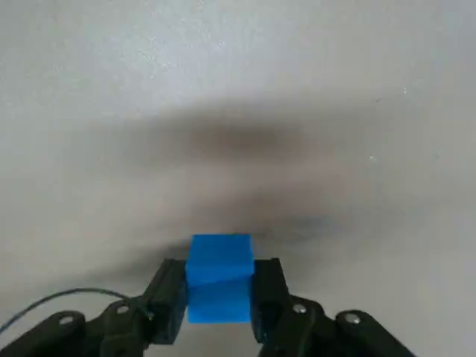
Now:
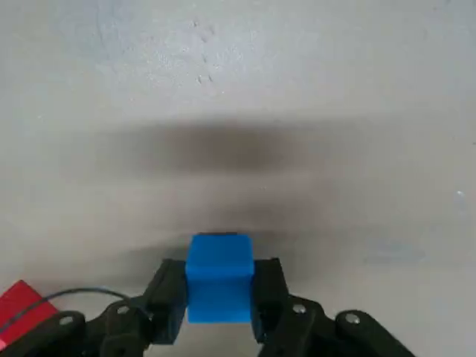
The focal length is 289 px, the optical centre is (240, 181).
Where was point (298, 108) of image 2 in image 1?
[173, 83]
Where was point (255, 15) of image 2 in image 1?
out of view
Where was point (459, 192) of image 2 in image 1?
[371, 156]
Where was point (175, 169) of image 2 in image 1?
[57, 164]
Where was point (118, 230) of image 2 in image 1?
[14, 234]
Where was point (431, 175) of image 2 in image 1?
[337, 140]
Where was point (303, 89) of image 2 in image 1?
[174, 62]
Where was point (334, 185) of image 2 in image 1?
[230, 163]
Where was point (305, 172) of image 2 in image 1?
[196, 153]
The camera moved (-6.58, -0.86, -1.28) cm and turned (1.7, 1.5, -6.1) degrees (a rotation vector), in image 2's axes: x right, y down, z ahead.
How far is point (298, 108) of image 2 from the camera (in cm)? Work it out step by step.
Match in image 1: (173, 83)
Lens distortion: small
Without the rotation = (173, 83) rotated by (-1.7, -1.5, 6.1) degrees = (176, 85)
Disparity in x = 176 - 298 = -122 px
Pixels from centre = 176 - 240 = -64 px
Depth = (focal length · move right - pixels from centre · move ahead) / disparity = (289 · (-6.58) - (-64) · (-1.28)) / (-122) = (-1901.62 - 81.92) / (-122) = -1983.54 / (-122) = 16.3 cm
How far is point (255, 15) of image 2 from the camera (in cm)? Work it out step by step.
Match in image 1: out of view, so can't triangulate
Depth ≈ 14.8 cm
